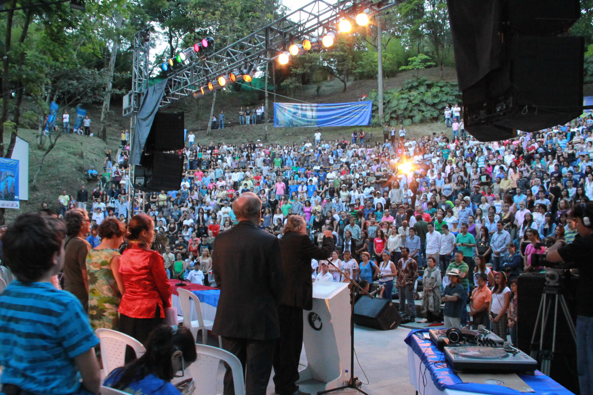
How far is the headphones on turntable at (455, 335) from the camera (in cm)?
272.7
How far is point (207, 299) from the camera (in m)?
5.684
